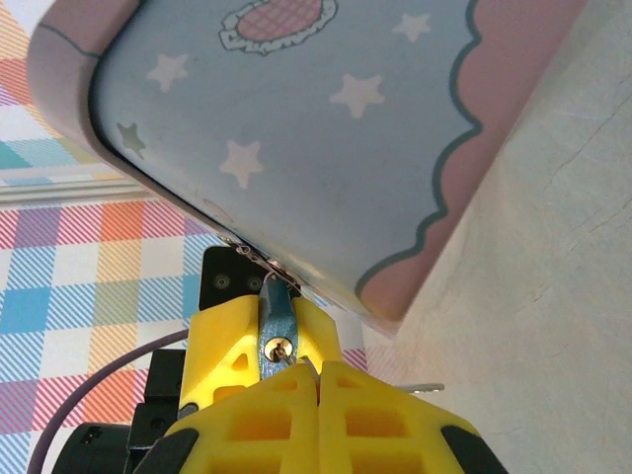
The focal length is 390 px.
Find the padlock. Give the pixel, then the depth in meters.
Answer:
[278, 326], 0.111 meters

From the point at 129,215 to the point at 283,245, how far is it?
86.5 cm

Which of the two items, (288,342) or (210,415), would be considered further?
(288,342)

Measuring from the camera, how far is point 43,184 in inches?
31.97

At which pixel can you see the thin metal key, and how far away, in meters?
(284, 356), 0.113 meters

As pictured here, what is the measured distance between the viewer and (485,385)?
25.5 centimetres

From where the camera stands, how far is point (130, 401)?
0.70m

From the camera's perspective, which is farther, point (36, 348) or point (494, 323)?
point (36, 348)

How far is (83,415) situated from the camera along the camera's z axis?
0.69 meters

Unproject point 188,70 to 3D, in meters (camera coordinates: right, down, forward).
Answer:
(-0.018, -0.025, 0.056)

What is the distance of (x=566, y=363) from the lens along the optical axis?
0.18 metres

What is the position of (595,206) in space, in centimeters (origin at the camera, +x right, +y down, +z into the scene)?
(11.3, -1.3, 15.3)

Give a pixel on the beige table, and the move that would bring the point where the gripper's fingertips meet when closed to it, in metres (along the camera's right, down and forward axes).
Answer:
[553, 296], offset (0.113, -0.008, 0.089)

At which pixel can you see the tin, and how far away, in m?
(325,128), 0.051 m

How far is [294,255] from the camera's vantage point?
61 millimetres

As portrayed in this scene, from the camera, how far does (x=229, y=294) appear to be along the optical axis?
212 mm

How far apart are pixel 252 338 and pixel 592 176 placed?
0.15 metres

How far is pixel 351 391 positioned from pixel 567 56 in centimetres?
17.0

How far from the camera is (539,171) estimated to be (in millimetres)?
185

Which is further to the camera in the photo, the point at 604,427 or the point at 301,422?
the point at 604,427

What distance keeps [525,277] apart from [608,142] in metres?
0.08
